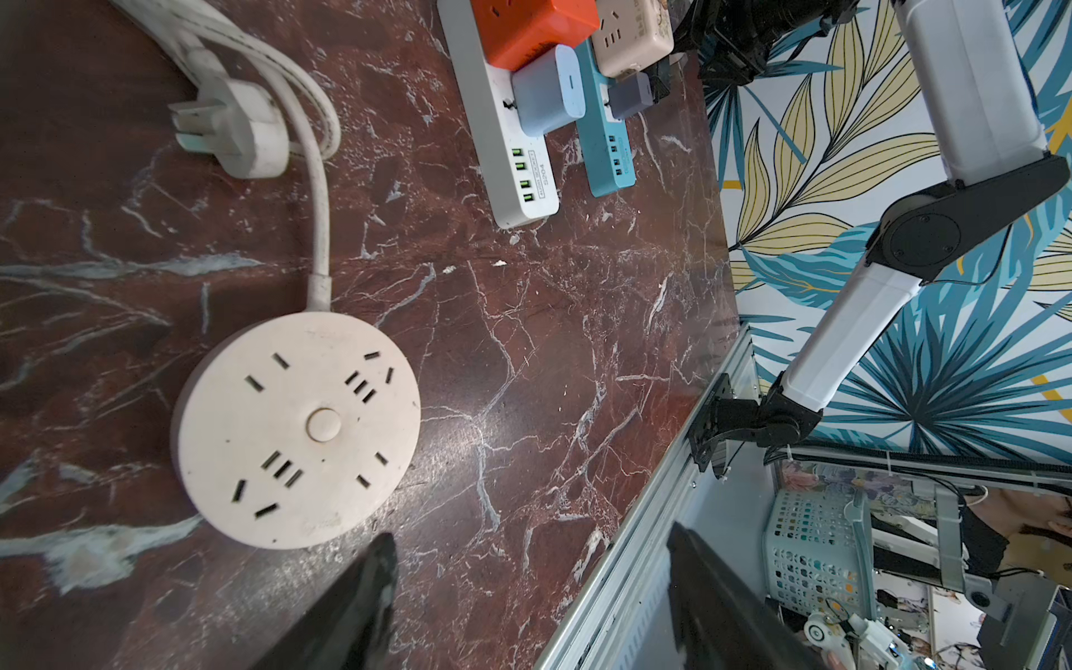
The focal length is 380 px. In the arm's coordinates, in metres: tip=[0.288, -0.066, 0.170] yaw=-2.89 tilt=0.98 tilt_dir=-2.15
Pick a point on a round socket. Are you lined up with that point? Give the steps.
Round socket: at (296, 429)
Going straight down, the gripper lands at: (341, 471)
Gap right in the picture ~ -0.020 m
Gap up in the picture ~ 0.021 m
Picture right, in the arm's axes = (cos(yaw), sin(yaw)) = (cos(-2.89), sin(-2.89)) = (-0.969, -0.249)
Picture up, in the arm's axes = (-sin(yaw), cos(yaw)) = (0.249, -0.969)
Move = gap right * picture right + gap up * picture up = -0.020 * (-0.969, -0.249) + 0.021 * (0.249, -0.969) = (0.025, -0.015) m
Target = tip + move = (0.288, -0.066) + (0.025, -0.015) = (0.313, -0.081) m
Distance to move = sqrt(0.025**2 + (-0.015)**2) = 0.029 m
Lined up (within 0.02 m)? 0.029 >= 0.02, so no
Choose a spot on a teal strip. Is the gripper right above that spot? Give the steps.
Teal strip: at (608, 151)
Going straight down, the gripper lands at: (341, 471)
Gap right in the picture ~ 0.241 m
Gap up in the picture ~ 0.258 m
Picture right, in the arm's axes = (cos(yaw), sin(yaw)) = (cos(-2.89), sin(-2.89)) = (-0.969, -0.249)
Picture up, in the arm's axes = (-sin(yaw), cos(yaw)) = (0.249, -0.969)
Move = gap right * picture right + gap up * picture up = 0.241 * (-0.969, -0.249) + 0.258 * (0.249, -0.969) = (-0.169, -0.310) m
Target = tip + move = (0.288, -0.066) + (-0.169, -0.310) = (0.119, -0.376) m
Distance to move = sqrt((-0.169)**2 + (-0.310)**2) = 0.353 m
Lined up (within 0.02 m)? 0.353 >= 0.02, so no
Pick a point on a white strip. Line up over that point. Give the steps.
White strip: at (521, 174)
Going straight down, the gripper lands at: (341, 471)
Gap right in the picture ~ 0.116 m
Gap up in the picture ~ 0.186 m
Picture right, in the arm's axes = (cos(yaw), sin(yaw)) = (cos(-2.89), sin(-2.89)) = (-0.969, -0.249)
Picture up, in the arm's axes = (-sin(yaw), cos(yaw)) = (0.249, -0.969)
Move = gap right * picture right + gap up * picture up = 0.116 * (-0.969, -0.249) + 0.186 * (0.249, -0.969) = (-0.066, -0.209) m
Target = tip + move = (0.288, -0.066) + (-0.066, -0.209) = (0.222, -0.275) m
Distance to move = sqrt((-0.066)**2 + (-0.209)**2) = 0.219 m
Lined up before moving (within 0.02 m)? 0.219 >= 0.02, so no
